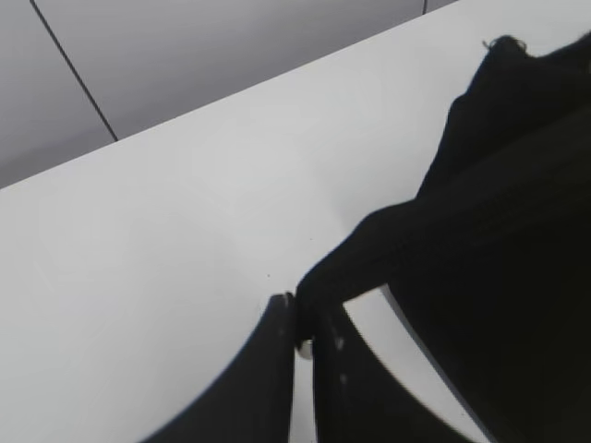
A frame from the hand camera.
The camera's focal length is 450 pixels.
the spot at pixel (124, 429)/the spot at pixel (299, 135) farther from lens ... spot at pixel (299, 135)
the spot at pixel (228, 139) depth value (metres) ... 0.35
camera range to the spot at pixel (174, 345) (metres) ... 0.26
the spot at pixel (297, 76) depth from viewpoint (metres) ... 0.40
